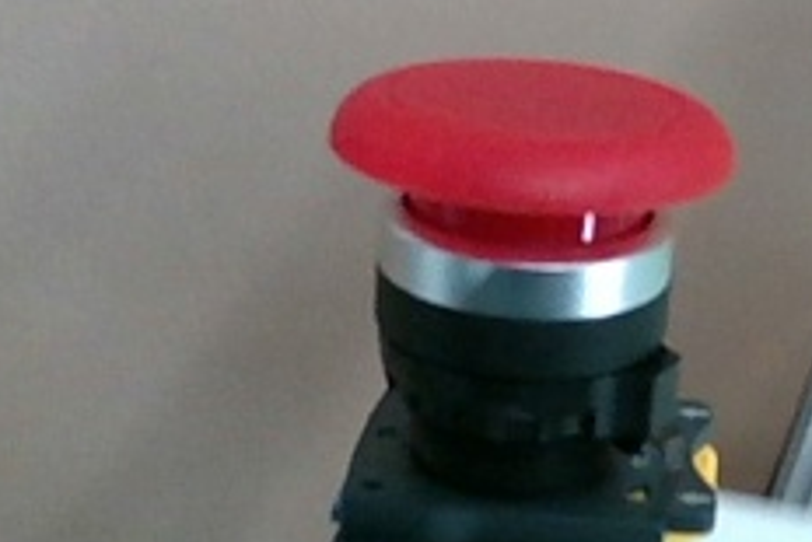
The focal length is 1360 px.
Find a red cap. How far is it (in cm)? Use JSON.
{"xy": [523, 134], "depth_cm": 12.7}
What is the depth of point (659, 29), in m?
0.380
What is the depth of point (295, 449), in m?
0.402
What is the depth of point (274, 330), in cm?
39.0
